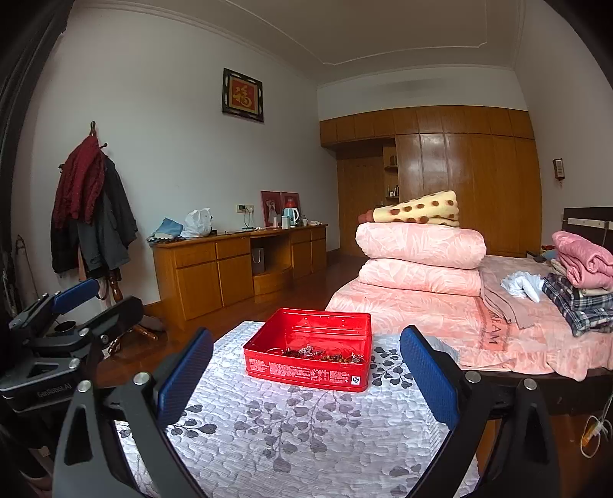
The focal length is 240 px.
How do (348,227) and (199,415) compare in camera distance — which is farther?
(348,227)

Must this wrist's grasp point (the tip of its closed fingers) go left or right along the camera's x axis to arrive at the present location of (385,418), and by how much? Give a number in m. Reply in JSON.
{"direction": "right", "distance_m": 0.128}

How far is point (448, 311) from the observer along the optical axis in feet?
2.67

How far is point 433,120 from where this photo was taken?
270.3 cm

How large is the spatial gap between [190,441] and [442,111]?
4.10m

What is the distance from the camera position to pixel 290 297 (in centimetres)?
232.2

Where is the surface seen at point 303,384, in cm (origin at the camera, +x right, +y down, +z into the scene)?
(-0.6, 23.7, 41.1)

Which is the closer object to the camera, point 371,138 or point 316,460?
point 316,460

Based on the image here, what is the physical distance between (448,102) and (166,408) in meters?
4.12

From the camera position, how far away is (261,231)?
7.262 feet

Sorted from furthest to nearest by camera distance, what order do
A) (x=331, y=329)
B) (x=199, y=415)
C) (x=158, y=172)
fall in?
1. (x=158, y=172)
2. (x=331, y=329)
3. (x=199, y=415)

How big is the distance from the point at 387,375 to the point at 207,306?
1680 mm

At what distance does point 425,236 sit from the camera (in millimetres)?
976

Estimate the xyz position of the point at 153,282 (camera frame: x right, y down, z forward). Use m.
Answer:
(-1.368, 0.188, 1.780)

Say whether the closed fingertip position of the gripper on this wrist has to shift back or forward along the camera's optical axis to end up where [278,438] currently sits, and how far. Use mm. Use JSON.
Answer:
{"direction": "forward", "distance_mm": 155}

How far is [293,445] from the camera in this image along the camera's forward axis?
269 millimetres

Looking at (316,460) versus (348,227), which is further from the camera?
(348,227)

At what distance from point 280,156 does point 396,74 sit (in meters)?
2.52

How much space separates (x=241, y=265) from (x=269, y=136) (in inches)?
73.93

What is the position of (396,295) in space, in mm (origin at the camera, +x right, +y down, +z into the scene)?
(413, 157, 1022)

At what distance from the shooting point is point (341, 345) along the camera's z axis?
1.841 ft

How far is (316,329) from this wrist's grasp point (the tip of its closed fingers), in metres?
0.52

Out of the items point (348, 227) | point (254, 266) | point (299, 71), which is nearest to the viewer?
point (254, 266)

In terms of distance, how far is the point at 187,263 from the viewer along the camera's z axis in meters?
1.62

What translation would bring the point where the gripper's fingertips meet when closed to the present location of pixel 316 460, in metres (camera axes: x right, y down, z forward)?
(0.013, 0.241, 0.111)

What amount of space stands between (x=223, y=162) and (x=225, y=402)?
2.48m

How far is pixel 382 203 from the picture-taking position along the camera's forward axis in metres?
3.98
